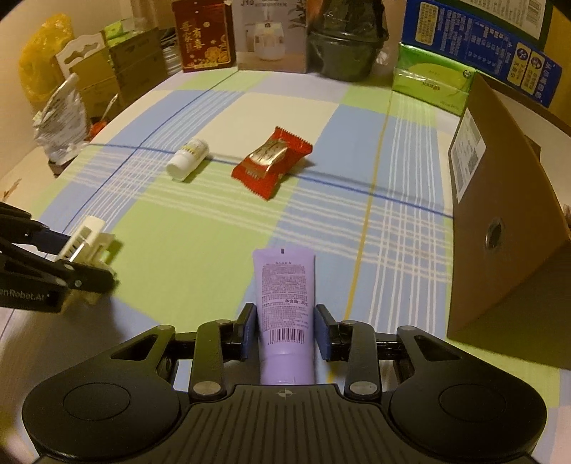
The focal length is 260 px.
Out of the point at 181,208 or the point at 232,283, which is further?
the point at 181,208

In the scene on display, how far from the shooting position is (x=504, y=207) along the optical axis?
0.12 metres

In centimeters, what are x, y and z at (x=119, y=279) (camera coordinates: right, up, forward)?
(-13.1, -2.5, 18.2)

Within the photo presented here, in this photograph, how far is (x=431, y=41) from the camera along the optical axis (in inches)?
10.50

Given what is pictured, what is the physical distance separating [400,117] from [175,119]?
313 mm

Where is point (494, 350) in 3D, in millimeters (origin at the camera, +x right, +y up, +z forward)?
(151, -73, 137)

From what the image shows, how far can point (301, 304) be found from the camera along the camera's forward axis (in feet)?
0.45

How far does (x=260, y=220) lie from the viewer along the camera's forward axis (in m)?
0.21

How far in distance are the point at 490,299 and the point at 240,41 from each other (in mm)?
510

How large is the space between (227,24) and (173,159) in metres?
0.34

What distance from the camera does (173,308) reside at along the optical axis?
0.17 meters

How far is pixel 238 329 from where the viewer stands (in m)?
0.10

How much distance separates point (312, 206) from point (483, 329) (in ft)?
0.54

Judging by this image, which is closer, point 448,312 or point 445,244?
point 448,312

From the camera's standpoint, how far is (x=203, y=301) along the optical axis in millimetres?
173

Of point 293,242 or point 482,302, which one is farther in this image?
point 293,242

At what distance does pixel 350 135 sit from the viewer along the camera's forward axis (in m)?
0.28
